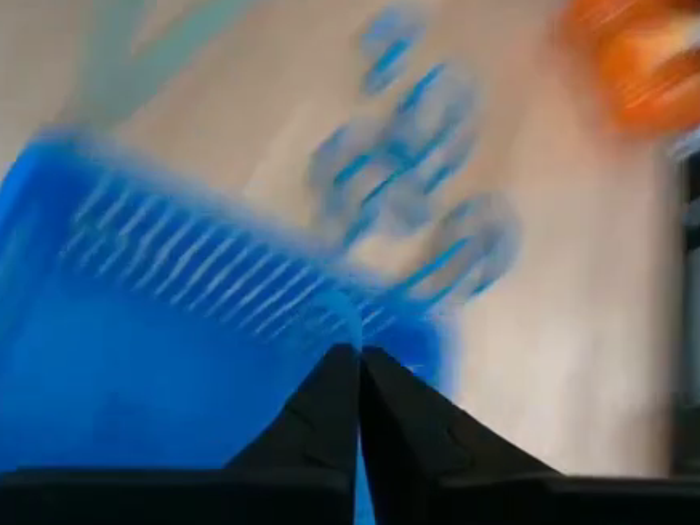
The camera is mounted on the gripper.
Q: the depth at point (x=253, y=324)? Answer in a sentence.
A: It's 21.4 cm away.
Q: the depth at point (x=308, y=122)? Answer in a sentence.
A: It's 29.5 cm away.
Q: the depth at point (x=678, y=188)? Answer in a sentence.
A: It's 56.1 cm away.
Q: the depth at point (x=601, y=380)? Answer in a sentence.
A: It's 37.6 cm away.
Q: the depth at point (x=106, y=437)? Answer in a sentence.
A: It's 17.8 cm away.
Q: the depth at point (x=494, y=416)? Answer in a sentence.
A: It's 30.2 cm away.
Q: How far is point (x=417, y=477) from where the picture was taken? Tell me briefly.
A: 6.5 cm.
